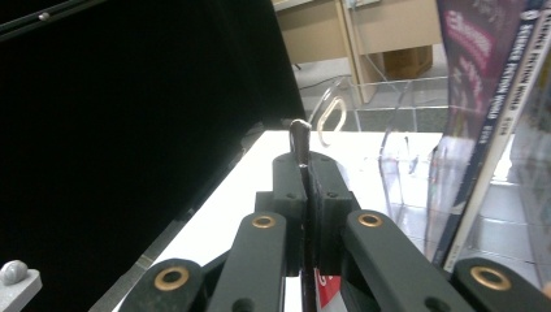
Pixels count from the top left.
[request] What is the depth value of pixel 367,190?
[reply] 39.8 cm.
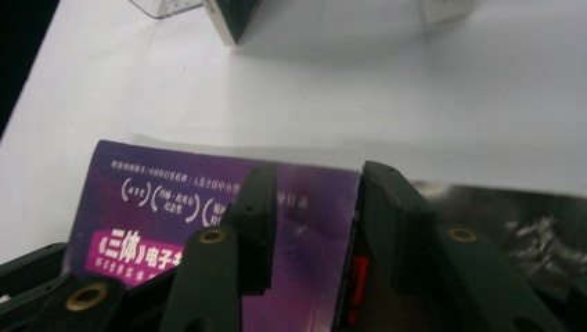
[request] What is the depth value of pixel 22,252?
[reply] 25.5 cm.
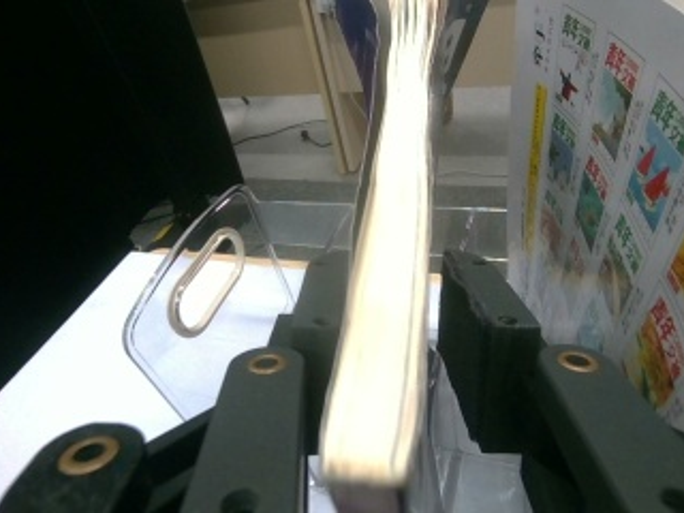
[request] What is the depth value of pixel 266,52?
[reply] 158.9 cm.
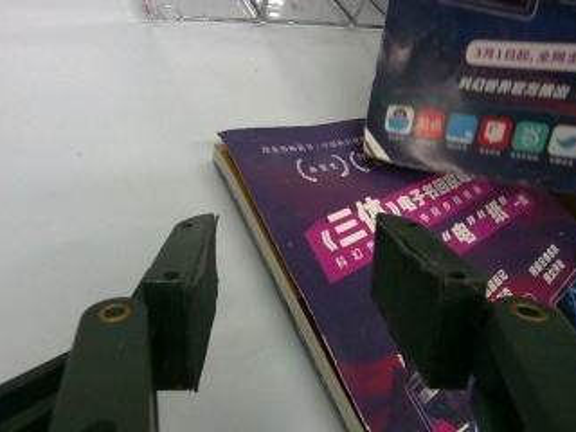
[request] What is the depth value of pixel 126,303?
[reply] 7.0 cm.
